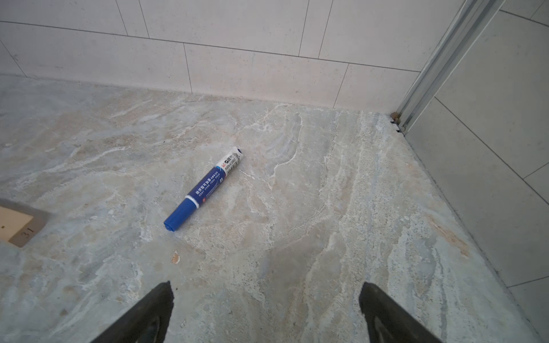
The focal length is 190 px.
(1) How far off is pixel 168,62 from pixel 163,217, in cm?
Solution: 31.7 cm or so.
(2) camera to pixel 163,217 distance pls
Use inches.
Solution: Its depth is about 8.5 in.
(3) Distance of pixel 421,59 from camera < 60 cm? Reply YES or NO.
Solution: YES
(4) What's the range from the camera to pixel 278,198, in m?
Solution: Approximately 0.246 m.
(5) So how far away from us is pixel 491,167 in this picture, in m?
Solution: Estimated at 0.278 m.
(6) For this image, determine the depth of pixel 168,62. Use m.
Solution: Around 0.380 m.
